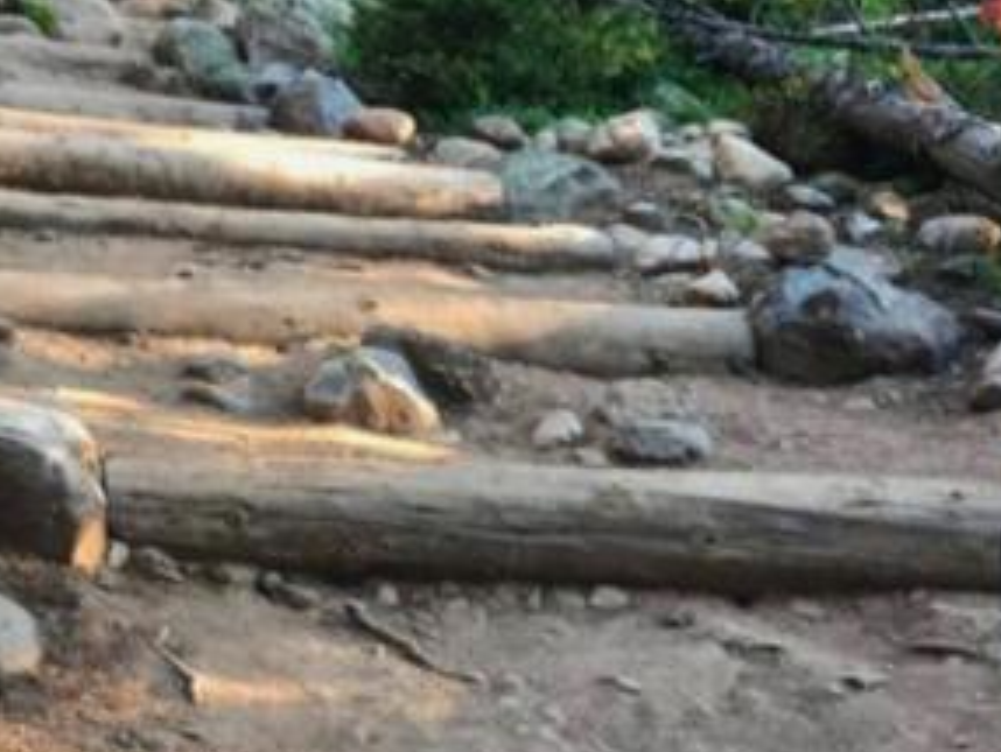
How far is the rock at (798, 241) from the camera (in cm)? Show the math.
Edge pixels: (760, 237), (836, 237)
Physical size ≈ 30.1 cm
Size in the image = 836 - 760 = 76 px
Focal length ≈ 2170 px
Distance from the camera = focal length * physical size / size in the image = 2170 * 30.1 / 76 = 859.4 cm
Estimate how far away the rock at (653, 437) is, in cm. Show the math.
Edge pixels: (605, 440), (713, 442)
Physical size ≈ 32.7 cm
Size in the image = sqrt((713 - 605)^2 + (442 - 440)^2) = 108 px
Distance from the camera = focal length * physical size / size in the image = 2170 * 32.7 / 108 = 657.0 cm
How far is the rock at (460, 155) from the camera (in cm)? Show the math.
Edge pixels: (428, 147), (504, 158)
Physical size ≈ 35.2 cm
Size in the image = sqrt((504 - 428)^2 + (158 - 147)^2) = 77 px
Distance from the camera = focal length * physical size / size in the image = 2170 * 35.2 / 77 = 992.0 cm
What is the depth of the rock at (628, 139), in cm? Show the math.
Edge pixels: (585, 147), (662, 131)
Physical size ≈ 36.6 cm
Size in the image = sqrt((662 - 585)^2 + (147 - 131)^2) = 79 px
Distance from the camera = focal length * physical size / size in the image = 2170 * 36.6 / 79 = 1005.3 cm
